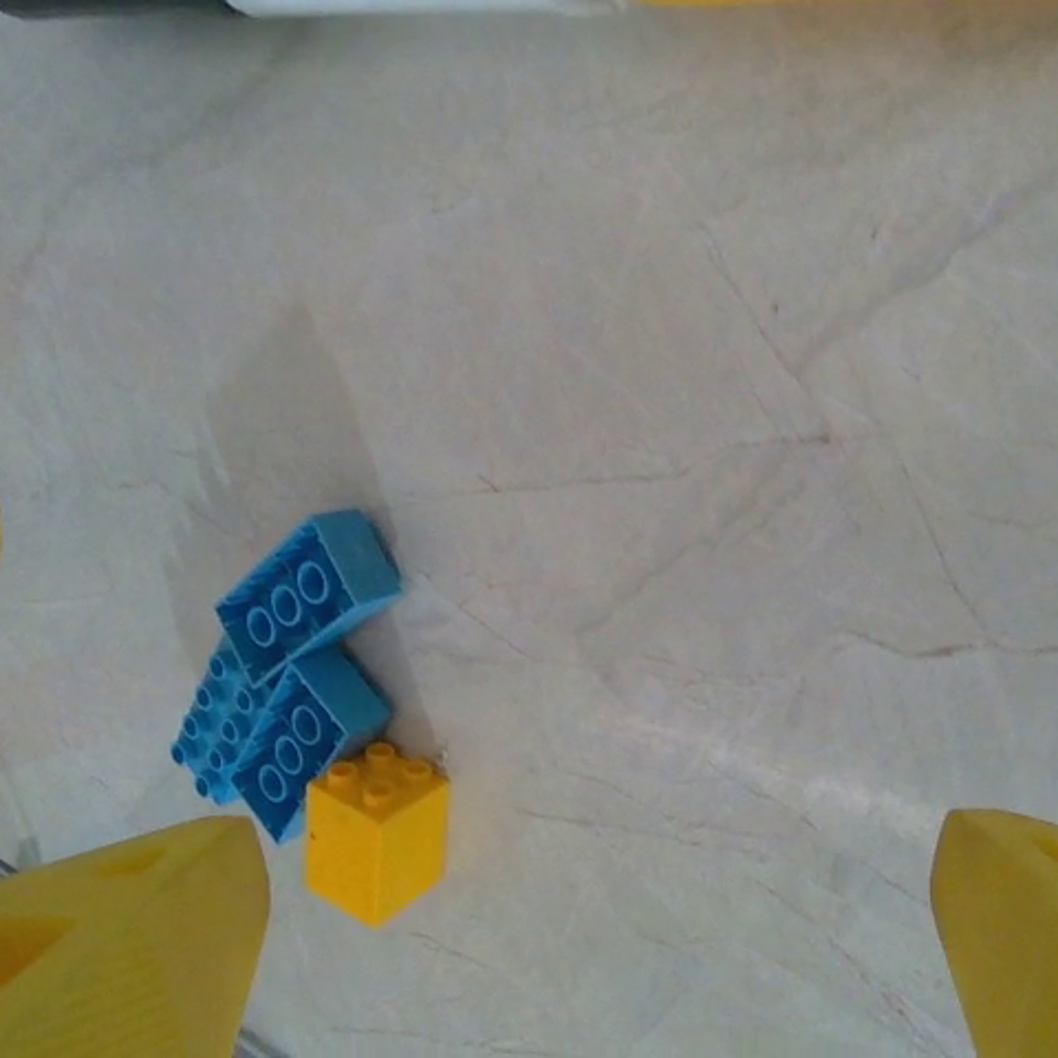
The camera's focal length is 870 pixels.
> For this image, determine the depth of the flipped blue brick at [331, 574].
26.1 cm.
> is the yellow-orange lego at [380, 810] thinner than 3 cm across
No.
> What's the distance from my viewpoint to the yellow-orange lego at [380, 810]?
25.8 cm.
